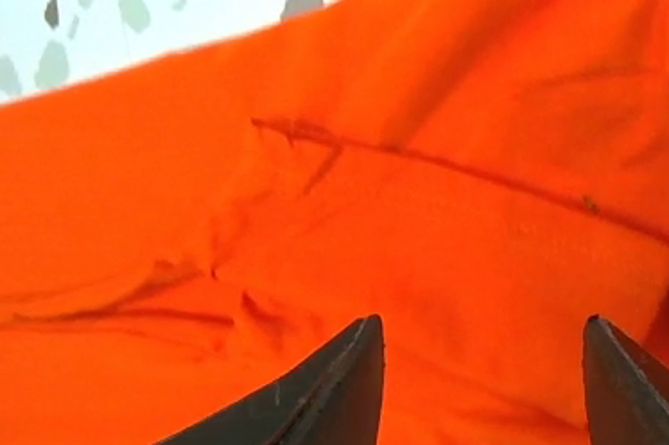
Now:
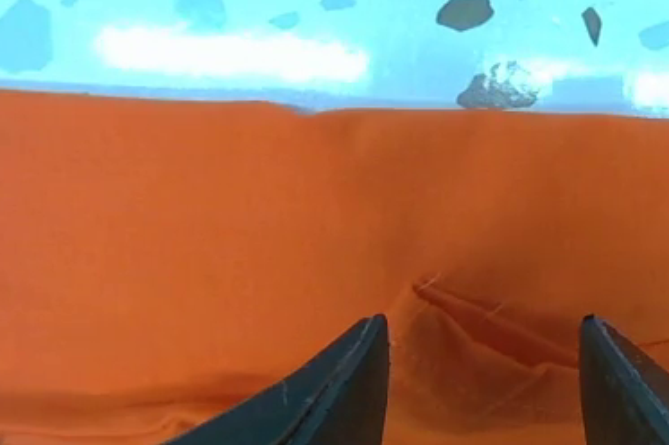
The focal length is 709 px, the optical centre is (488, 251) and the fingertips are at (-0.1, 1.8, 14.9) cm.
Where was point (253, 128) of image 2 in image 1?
[166, 72]
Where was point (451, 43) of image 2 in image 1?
out of view
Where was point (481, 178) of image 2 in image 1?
[292, 59]
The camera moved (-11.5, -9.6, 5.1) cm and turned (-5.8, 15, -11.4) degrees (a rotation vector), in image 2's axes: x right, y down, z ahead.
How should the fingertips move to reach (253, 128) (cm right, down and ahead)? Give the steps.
Same point in image 1: (166, 72)
Lens distortion: small
Corrected for the turn = (166, 72) rotated by (5.8, -15, 11.4) degrees = (-51, -141)
Parallax in x = -51 - 253 = -304 px
Pixels from centre = -51 - 488 = -539 px
Depth = (focal length · move right - pixels from centre · move ahead) / parallax = (709 · (-11.5) - (-539) · 5.1) / (-304) = (-8153.5 - (-2748.9)) / (-304) = -5404.6 / (-304) = 17.8 cm
Right of the camera = (x - centre x) · depth / focal length = (253 - 488) · 17.8 / 709 = -5.9 cm
Down from the camera = (y - centre y) · depth / focal length = (128 - 251) · 17.8 / 709 = -3.1 cm
Offset = (right, down, depth) - fingertips = (-5.9, -3.1, 17.8) - (-0.1, 1.8, 14.9) = (-5.8, -4.9, 2.9) cm
Between the fingers? no
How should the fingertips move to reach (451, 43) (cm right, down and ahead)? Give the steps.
Same point in image 1: out of view, so can't triangulate
Estimated depth ≈ 17.7 cm
Right of the camera = (x - centre x) · depth / focal length = (451 - 488) · 17.7 / 709 = -0.9 cm
Down from the camera = (y - centre y) · depth / focal length = (43 - 251) · 17.7 / 709 = -5.2 cm
Offset = (right, down, depth) - fingertips = (-0.9, -5.2, 17.7) - (-0.1, 1.8, 14.9) = (-0.8, -7.0, 2.8) cm
Between the fingers? no
